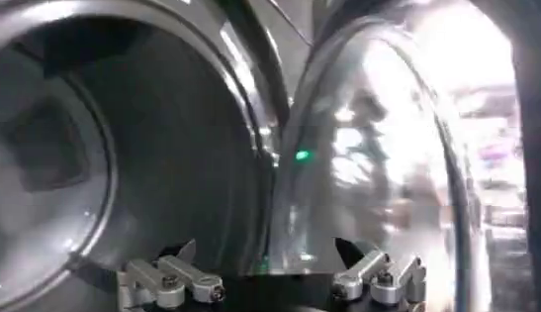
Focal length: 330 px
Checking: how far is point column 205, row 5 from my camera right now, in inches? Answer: Roughly 16.2 in from the viewpoint.
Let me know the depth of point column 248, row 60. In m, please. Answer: It's 0.494 m away.
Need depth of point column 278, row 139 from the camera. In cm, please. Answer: Point column 278, row 139 sits about 56.5 cm away.
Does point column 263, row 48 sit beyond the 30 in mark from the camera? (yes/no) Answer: no
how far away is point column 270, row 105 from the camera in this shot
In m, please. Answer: Looks like 0.539 m.
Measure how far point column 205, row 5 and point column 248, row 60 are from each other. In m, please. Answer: 0.107 m
